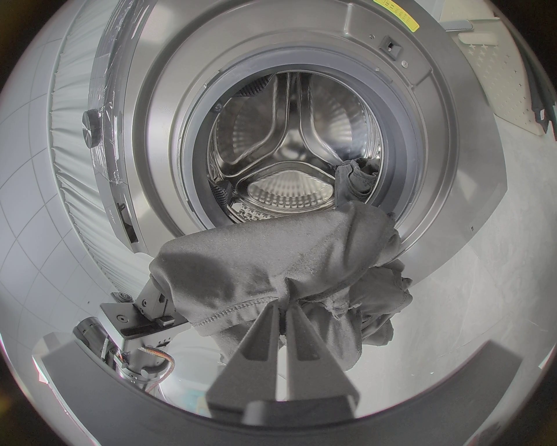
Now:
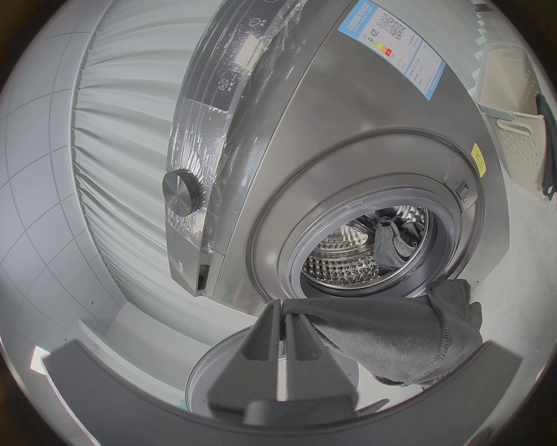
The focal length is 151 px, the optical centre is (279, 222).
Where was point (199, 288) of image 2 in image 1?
[133, 241]
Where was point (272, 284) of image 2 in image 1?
[183, 220]
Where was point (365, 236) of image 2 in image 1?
[327, 185]
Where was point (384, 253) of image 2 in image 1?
[341, 192]
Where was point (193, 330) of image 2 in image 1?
hidden
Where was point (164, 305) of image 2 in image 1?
hidden
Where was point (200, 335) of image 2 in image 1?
hidden
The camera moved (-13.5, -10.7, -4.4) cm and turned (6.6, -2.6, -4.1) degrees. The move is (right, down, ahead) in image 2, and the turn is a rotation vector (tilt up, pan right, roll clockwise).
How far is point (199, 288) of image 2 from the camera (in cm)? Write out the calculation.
Match in image 1: (133, 241)
Lens distortion: too large to triangulate
Estimated depth ≈ 31.2 cm
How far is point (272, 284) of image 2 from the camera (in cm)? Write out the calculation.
Match in image 1: (183, 220)
Lens distortion: too large to triangulate
Estimated depth ≈ 27.6 cm
